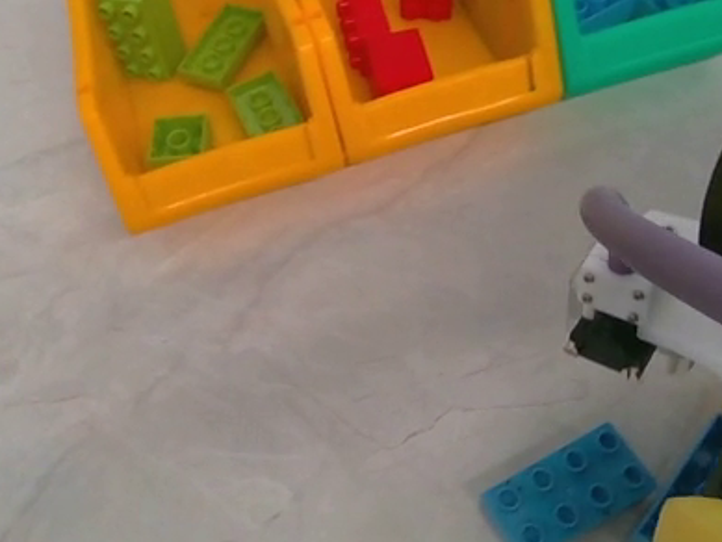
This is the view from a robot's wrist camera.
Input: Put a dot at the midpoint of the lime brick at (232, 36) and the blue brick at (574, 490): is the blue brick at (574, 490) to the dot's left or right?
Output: right
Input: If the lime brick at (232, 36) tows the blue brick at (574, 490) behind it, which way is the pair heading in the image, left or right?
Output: left
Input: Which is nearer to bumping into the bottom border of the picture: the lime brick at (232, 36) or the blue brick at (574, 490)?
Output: the blue brick
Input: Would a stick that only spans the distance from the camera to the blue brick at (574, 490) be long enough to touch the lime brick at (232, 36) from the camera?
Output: no
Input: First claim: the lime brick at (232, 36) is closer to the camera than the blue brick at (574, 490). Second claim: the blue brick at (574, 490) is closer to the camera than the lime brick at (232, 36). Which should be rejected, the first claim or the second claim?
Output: the first claim
